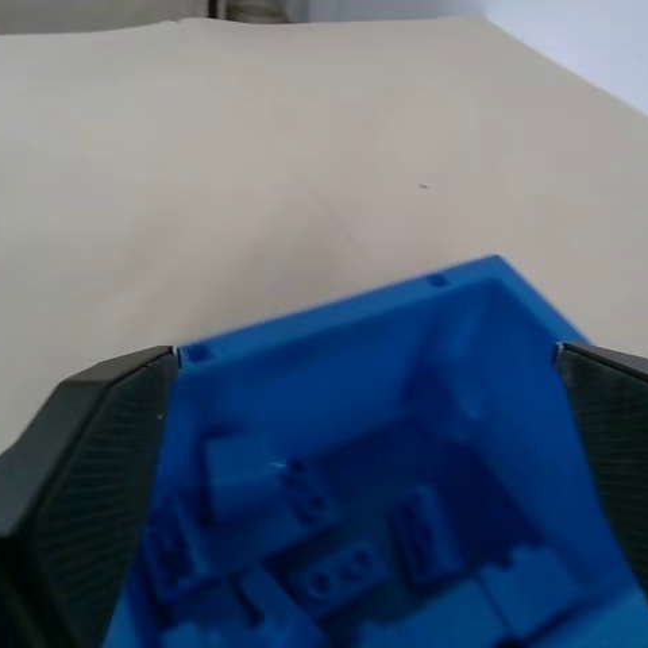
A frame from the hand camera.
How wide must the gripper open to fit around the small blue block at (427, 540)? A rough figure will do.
2 cm
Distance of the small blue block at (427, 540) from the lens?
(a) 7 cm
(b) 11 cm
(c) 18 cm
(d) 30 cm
c
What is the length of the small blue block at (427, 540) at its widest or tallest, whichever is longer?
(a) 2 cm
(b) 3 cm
b
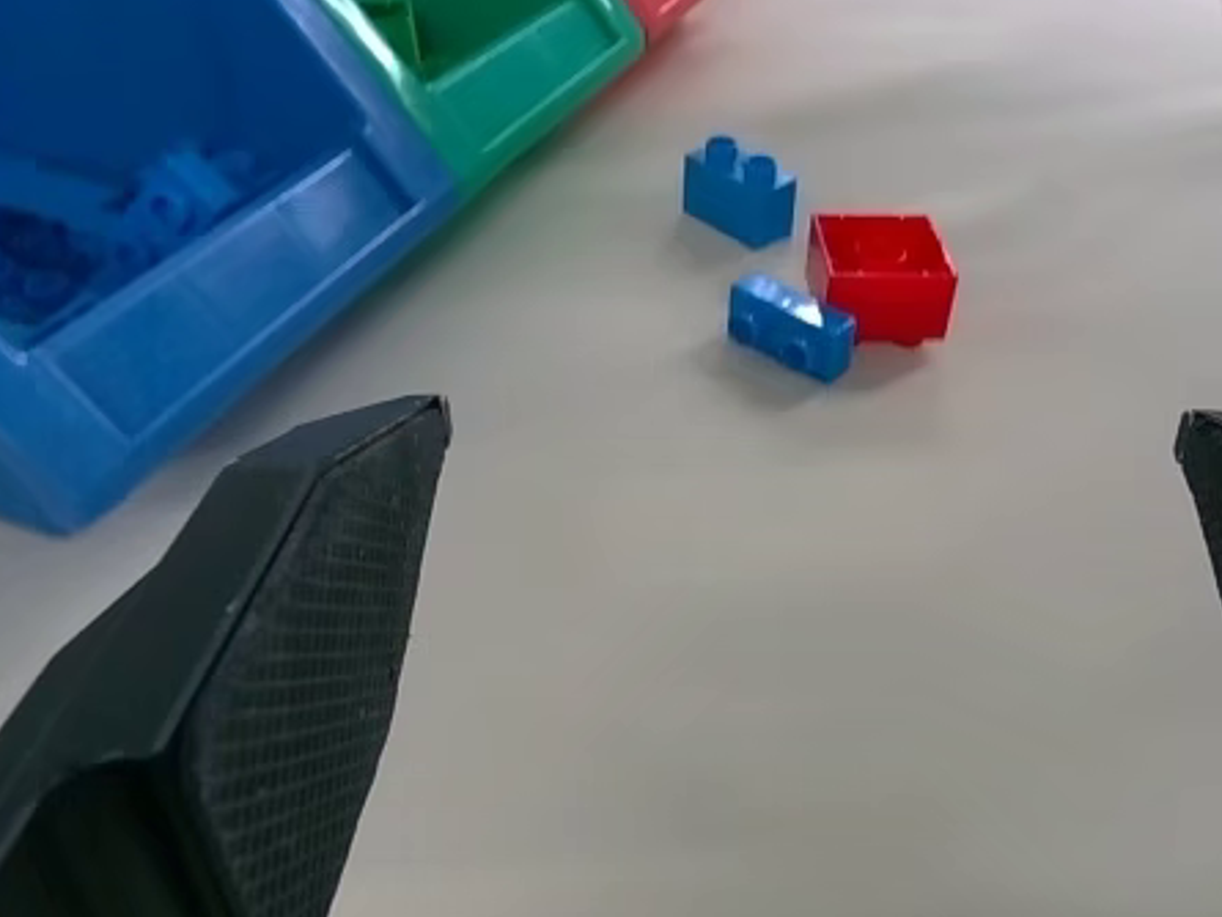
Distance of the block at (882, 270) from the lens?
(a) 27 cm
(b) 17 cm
a
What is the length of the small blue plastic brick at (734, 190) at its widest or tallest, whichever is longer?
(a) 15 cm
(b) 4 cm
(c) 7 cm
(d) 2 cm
b
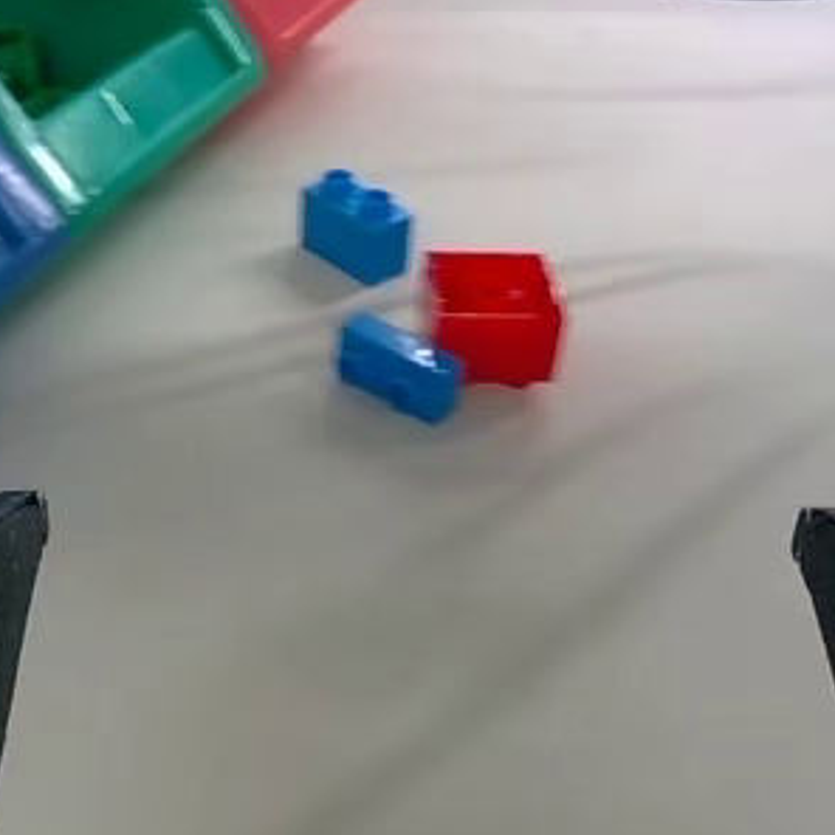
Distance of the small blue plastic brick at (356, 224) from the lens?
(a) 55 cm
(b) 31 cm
b
